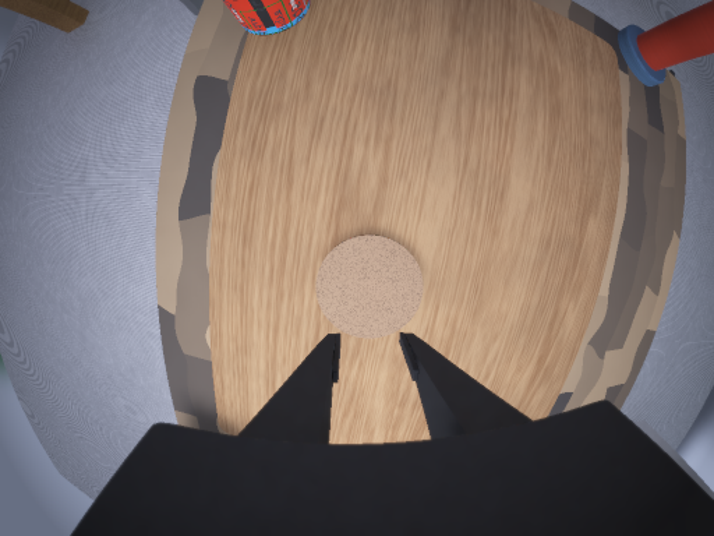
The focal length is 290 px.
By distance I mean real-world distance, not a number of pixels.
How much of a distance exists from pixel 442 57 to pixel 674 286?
2246 mm

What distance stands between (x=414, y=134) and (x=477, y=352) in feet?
0.720

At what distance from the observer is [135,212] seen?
1114 mm

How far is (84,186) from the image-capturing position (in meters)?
1.086

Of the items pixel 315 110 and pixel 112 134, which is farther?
pixel 112 134

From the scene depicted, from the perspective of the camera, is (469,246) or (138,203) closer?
(469,246)

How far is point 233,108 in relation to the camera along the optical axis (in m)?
0.228

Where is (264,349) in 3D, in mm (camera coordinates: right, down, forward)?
(-95, 84, 279)

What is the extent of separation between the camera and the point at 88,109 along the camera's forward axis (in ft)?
3.233

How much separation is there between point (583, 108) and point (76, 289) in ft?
7.524

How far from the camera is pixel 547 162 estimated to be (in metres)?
0.229

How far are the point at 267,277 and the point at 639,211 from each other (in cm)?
44.2

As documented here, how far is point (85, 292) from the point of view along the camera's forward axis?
1227 millimetres

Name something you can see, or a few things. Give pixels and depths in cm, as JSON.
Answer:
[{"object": "coaster", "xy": [370, 286], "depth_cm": 25.7}]

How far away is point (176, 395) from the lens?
0.306m

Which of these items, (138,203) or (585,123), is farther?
(138,203)

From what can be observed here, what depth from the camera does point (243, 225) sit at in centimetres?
25.2

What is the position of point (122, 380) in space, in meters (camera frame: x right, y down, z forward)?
(-1.525, 0.729, 1.350)
